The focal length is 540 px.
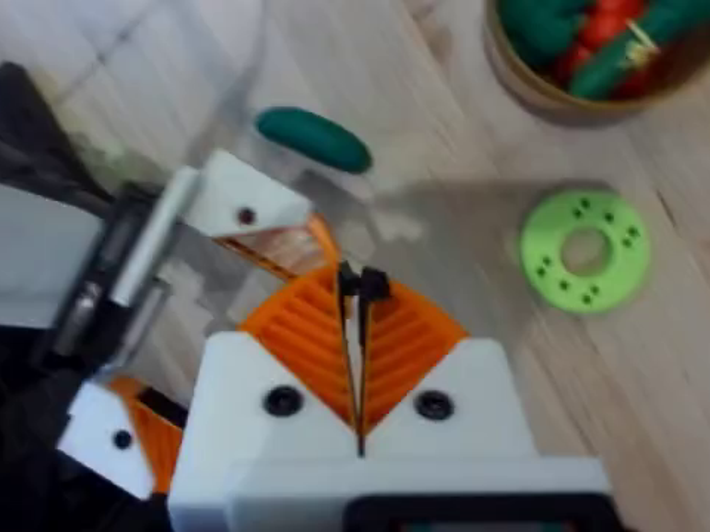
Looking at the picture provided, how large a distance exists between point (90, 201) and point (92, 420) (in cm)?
11.1

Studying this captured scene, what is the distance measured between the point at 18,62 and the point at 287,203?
0.338 m

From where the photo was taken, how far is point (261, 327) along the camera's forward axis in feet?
0.545

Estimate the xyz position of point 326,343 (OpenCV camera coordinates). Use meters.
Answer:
(-0.009, 0.024, 0.166)

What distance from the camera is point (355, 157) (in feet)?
1.291

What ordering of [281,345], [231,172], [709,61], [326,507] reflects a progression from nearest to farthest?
[326,507], [281,345], [231,172], [709,61]

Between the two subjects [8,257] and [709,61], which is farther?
[709,61]

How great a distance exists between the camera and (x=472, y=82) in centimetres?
40.1

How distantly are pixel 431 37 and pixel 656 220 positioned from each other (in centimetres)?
21.4

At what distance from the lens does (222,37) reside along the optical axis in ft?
1.369

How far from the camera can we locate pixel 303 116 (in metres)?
0.394

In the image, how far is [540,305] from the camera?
419 mm

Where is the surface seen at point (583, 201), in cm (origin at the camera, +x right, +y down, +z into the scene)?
(16.4, -4.6, 39.0)

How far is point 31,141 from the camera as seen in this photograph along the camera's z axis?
43.9 cm

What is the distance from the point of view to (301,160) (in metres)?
0.424

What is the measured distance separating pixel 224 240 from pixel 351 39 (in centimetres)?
22.1

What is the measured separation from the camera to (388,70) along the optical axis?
0.406m

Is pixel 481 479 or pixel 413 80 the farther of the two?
pixel 413 80

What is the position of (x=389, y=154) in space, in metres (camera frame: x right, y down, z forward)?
(0.027, -0.086, 0.415)

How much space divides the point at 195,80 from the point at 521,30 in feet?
0.809

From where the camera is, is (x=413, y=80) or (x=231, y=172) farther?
(x=413, y=80)

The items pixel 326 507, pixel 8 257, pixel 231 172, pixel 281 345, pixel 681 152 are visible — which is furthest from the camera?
pixel 681 152
